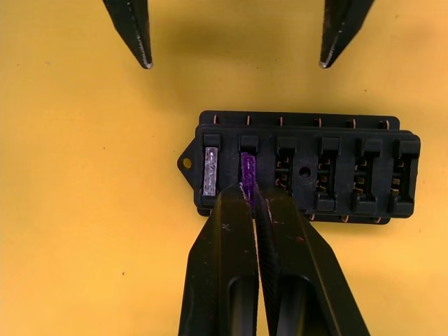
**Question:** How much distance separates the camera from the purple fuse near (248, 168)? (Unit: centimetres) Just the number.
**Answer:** 10.7

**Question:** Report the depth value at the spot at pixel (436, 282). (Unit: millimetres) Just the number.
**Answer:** 130

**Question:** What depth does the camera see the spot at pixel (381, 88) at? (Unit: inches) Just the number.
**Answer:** 5.0

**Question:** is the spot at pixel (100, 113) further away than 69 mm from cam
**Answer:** yep

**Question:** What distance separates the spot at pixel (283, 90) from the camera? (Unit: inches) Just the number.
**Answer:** 5.2

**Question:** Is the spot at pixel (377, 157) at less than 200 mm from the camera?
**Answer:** yep

